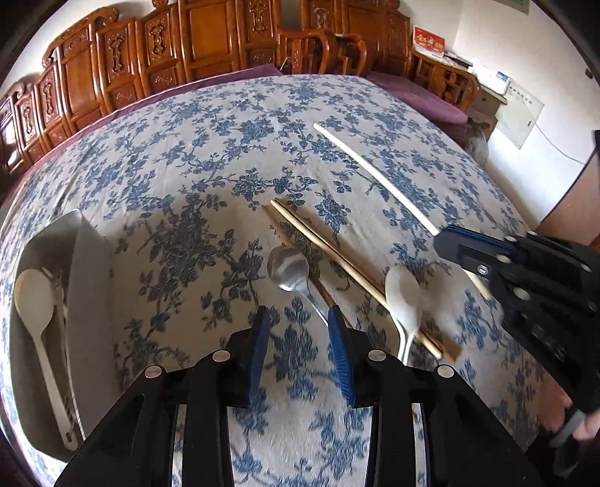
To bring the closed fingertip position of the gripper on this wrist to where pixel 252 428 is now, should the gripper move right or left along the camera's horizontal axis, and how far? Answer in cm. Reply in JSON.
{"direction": "left", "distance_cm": 3.0}

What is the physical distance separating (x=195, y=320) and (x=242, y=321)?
0.115ft

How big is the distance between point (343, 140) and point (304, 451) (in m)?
0.331

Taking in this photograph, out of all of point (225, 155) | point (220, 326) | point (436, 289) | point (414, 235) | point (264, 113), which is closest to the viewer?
point (220, 326)

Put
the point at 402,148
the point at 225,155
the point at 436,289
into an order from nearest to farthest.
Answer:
1. the point at 436,289
2. the point at 225,155
3. the point at 402,148

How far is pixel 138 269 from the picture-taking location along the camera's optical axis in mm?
166

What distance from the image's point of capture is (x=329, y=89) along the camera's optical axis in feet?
1.309

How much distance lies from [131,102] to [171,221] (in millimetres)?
1122

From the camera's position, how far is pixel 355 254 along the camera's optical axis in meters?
0.186

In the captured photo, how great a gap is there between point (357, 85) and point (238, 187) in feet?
1.492

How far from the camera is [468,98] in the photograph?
727 millimetres

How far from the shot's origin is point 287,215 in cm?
19.9

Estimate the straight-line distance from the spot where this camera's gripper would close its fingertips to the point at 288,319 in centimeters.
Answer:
2.8

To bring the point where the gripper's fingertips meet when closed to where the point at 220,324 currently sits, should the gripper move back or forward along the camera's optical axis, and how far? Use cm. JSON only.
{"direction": "forward", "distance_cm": 2.0}

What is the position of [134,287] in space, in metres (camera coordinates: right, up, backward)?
(-0.140, -0.027, -0.157)

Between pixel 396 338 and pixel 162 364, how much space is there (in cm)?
17.1

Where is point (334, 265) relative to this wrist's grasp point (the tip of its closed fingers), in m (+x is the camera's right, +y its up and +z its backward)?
(0.028, 0.027, -0.049)

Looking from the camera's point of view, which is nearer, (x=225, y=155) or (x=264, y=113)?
(x=225, y=155)

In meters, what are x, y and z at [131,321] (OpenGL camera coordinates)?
(-0.134, -0.053, -0.142)

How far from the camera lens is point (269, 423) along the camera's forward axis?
117 mm

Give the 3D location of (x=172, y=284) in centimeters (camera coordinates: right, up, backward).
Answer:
(-10.1, -2.3, -16.2)

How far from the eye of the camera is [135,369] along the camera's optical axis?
124 millimetres

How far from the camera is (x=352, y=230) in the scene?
0.198 metres

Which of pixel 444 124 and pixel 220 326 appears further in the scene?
pixel 444 124

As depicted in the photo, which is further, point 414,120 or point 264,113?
point 414,120

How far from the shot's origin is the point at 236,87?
0.390 m

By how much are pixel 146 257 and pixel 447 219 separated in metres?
0.305
